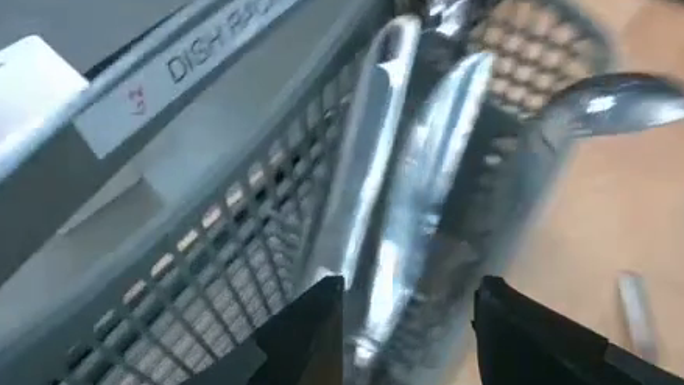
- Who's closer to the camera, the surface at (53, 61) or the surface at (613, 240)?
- The surface at (613, 240).
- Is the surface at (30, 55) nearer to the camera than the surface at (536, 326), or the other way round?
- The surface at (536, 326).
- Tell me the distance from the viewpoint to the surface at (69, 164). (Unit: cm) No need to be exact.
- Roughly 14 cm.
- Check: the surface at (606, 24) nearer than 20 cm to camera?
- No.
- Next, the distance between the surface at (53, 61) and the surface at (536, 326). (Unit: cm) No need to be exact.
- Roughly 147 cm.
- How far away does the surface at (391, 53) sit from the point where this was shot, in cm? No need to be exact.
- Roughly 19 cm.
